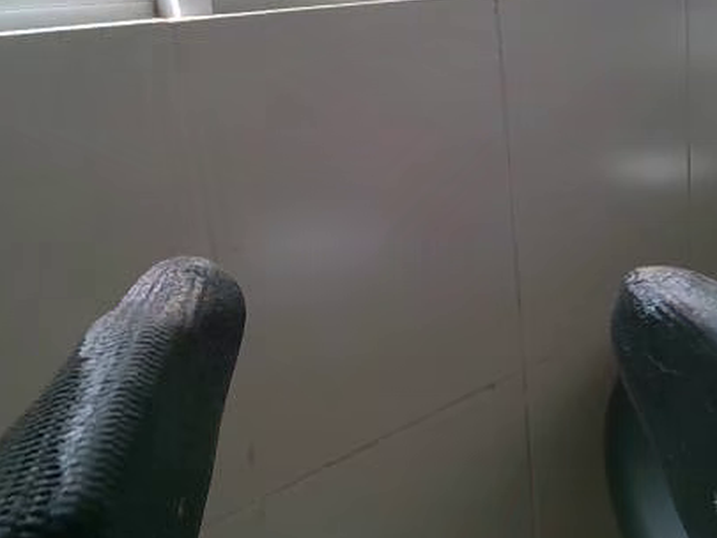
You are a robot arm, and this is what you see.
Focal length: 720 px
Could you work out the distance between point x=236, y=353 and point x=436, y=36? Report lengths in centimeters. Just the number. 32.6
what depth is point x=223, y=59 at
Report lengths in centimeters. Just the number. 31.9
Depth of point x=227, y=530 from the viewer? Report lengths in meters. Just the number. 0.377
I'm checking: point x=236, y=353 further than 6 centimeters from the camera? Yes
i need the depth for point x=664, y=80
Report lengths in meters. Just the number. 0.517
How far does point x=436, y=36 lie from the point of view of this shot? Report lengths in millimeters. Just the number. 387
